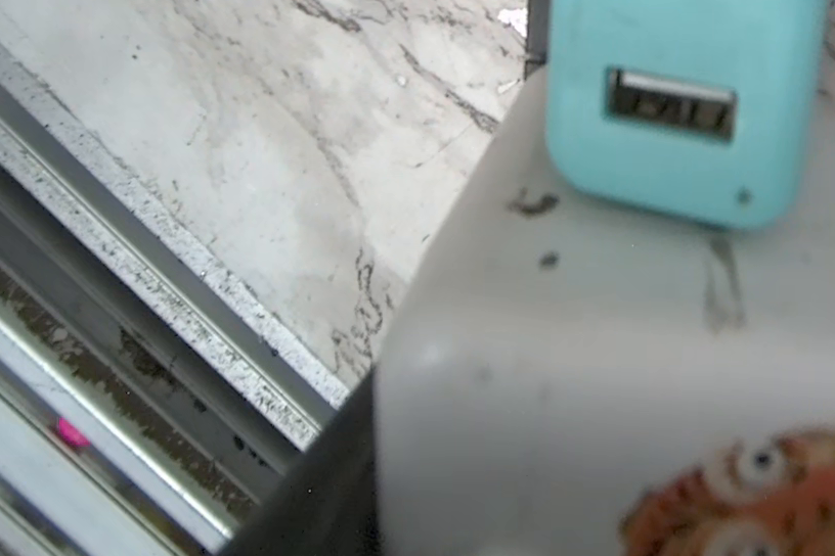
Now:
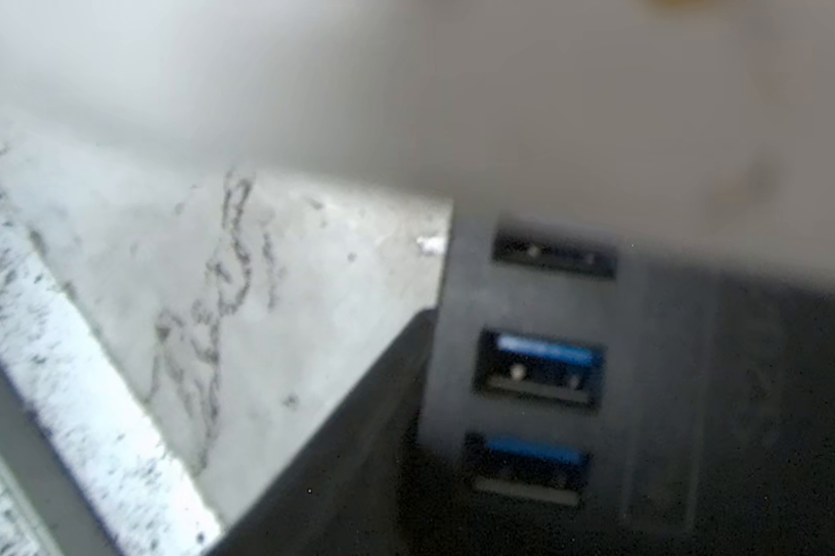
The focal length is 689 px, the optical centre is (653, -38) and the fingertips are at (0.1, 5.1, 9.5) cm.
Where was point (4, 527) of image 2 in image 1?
[264, 393]
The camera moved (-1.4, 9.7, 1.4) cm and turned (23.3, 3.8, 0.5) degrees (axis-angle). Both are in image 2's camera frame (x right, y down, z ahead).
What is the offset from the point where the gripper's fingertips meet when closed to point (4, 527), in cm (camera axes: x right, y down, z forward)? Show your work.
Match in image 1: (264, 393)
Lens distortion: small
With the camera's turn undone = (264, 393) rotated by (-23.3, -3.8, -0.5) degrees = (-15, 1017)
Disparity in y = 1017 − 527 = 490 px
Pixels from centre = 1017 − (-38) = 1055 px
Depth = (focal length × move down − pixels from centre × move ahead) / disparity = (689 × 9.7 − 1055 × 1.4) / 490 = (6683.3 − 1477) / 490 = 5206.3 / 490 = 10.6 cm
Right of the camera ≈ -10.0 cm
Down from the camera ≈ 8.2 cm
Offset = (right, down, depth) − fingertips = (-10.0, 8.2, 10.6) − (0.1, 5.1, 9.5) = (-10.1, 3.1, 1.1) cm
If I closed now, would that point be between the fingertips? no
